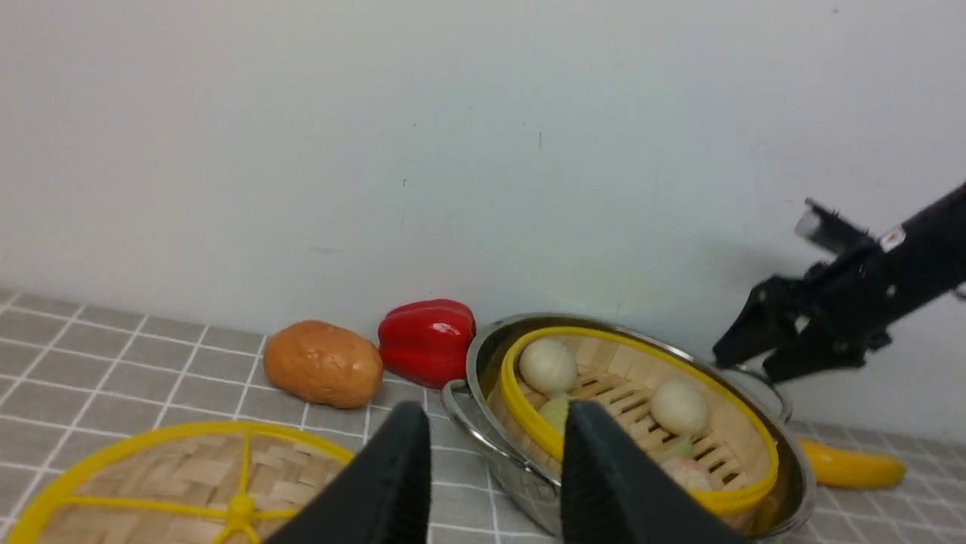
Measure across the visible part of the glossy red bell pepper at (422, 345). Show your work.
Actual size ≈ 7.0 cm
Edge pixels: (415, 381), (433, 300)
Size in the image = √((433 − 415)² + (381 − 300)²) = 83 px
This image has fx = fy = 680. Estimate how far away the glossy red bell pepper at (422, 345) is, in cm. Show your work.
Distance from the camera = focal length × actual size / size in the image = 680 × 7.0 / 83 = 57.3 cm
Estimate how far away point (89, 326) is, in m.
0.532
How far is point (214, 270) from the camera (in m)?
0.562
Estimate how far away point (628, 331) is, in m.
0.622
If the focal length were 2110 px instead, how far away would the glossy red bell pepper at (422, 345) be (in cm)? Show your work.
Distance from the camera = focal length × actual size / size in the image = 2110 × 7.0 / 83 = 178.0 cm
